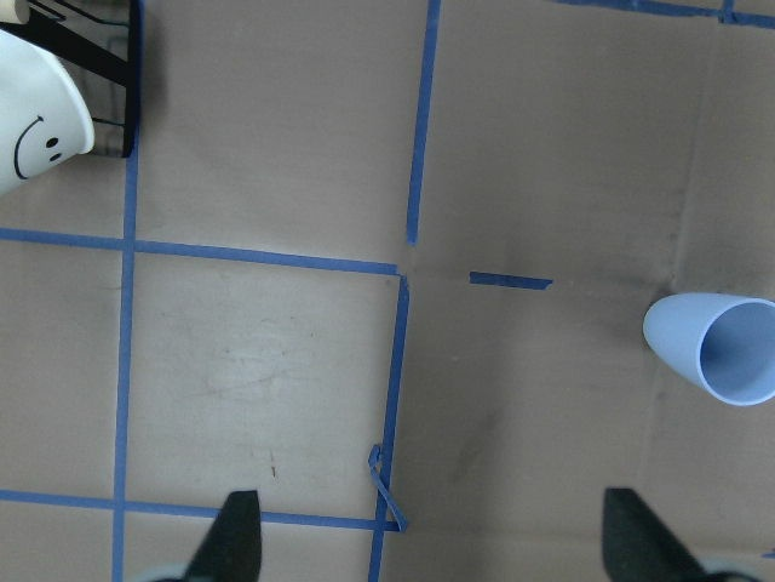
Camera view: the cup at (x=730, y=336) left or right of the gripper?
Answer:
Right.
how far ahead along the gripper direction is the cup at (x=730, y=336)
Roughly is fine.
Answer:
31 centimetres.
